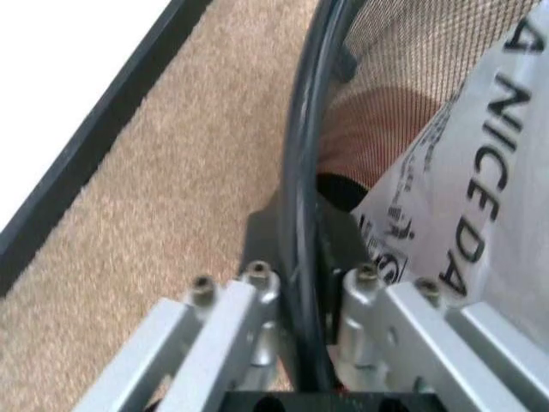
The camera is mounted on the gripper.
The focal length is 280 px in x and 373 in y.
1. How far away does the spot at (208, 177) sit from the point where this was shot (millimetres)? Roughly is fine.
I'd say 343 millimeters.
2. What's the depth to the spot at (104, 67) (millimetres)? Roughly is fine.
Roughly 280 millimeters.
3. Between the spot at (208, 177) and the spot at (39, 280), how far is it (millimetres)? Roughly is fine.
The distance is about 203 millimeters.
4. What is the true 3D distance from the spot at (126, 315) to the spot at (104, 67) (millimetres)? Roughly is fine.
Close to 201 millimeters.
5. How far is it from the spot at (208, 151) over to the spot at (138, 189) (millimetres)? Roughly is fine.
Somewhere around 89 millimeters.
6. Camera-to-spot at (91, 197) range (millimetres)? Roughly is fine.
Around 322 millimeters.
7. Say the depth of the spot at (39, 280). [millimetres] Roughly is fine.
304 millimeters.
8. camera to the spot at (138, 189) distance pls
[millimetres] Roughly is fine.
Estimated at 330 millimeters.
